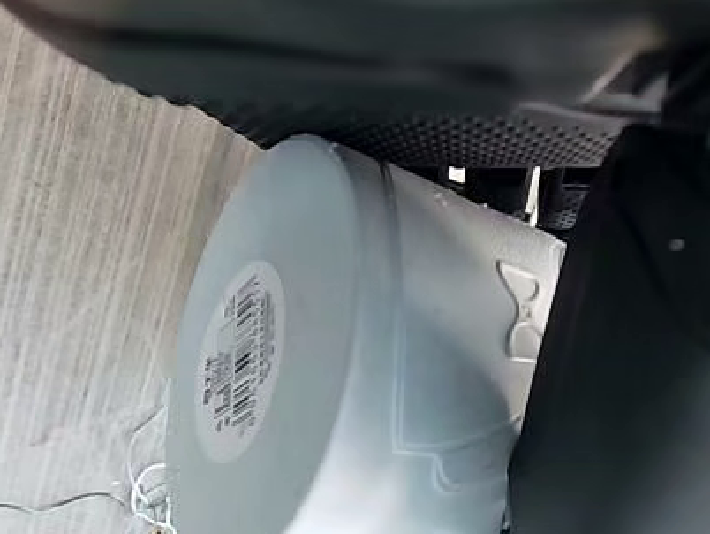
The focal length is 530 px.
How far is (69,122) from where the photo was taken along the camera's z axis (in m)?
1.018

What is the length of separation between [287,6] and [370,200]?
0.028m

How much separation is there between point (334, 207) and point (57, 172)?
107.6 centimetres

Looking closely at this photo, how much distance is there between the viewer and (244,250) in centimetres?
9.7

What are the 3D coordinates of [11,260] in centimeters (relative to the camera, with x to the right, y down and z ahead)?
(-55.6, -0.5, 99.4)

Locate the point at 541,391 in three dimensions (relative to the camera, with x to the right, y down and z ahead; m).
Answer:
(0.023, 0.016, 0.062)

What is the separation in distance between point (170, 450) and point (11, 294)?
105.5 centimetres

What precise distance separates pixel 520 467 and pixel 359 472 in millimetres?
21

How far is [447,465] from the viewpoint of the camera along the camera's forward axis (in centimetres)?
6.7

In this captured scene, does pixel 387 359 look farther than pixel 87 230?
No

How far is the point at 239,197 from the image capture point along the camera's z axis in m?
0.105

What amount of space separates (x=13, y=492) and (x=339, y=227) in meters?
1.318

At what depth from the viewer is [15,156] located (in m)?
0.948

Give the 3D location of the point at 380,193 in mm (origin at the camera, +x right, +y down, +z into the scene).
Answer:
(4, -11, 77)

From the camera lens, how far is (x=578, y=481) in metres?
0.055

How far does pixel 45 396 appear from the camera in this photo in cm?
113.7

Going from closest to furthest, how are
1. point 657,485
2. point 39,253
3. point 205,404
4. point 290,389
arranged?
point 657,485, point 290,389, point 205,404, point 39,253

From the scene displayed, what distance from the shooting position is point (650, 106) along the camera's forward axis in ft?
0.171

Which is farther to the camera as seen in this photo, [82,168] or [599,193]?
[82,168]

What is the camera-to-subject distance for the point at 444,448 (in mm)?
67

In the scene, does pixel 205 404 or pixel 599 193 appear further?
pixel 205 404

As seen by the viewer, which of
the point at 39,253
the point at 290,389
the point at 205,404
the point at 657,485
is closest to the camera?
the point at 657,485

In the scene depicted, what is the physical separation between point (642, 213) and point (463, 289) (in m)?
0.028
